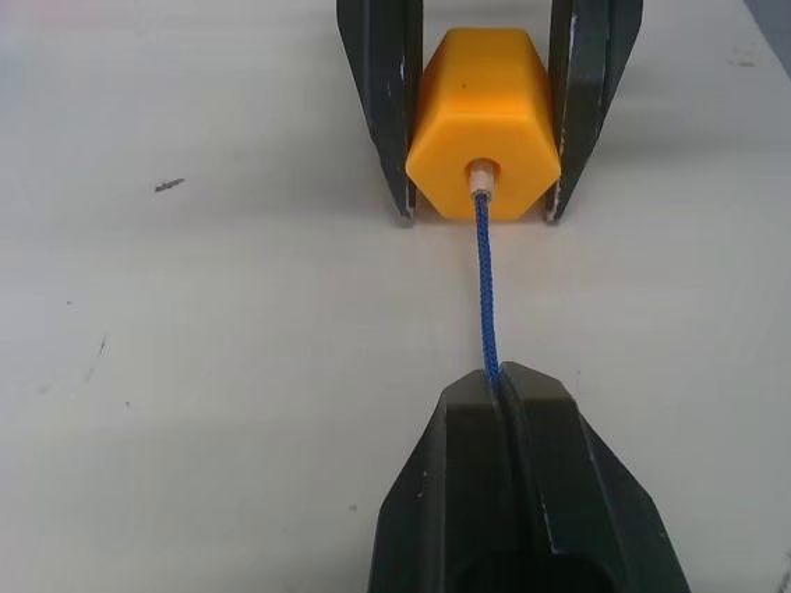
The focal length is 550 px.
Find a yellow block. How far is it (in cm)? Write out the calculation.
Pixel: (484, 105)
Opposite edges: (416, 124), (550, 124)
Apparent size = 550 - 416 = 134 px
Physical size ≈ 2.8 cm
Distance = focal length * physical size / apparent size = 550 * 2.8 / 134 = 11.5 cm
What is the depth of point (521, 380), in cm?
8.7
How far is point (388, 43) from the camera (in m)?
0.113
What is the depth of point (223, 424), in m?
0.110
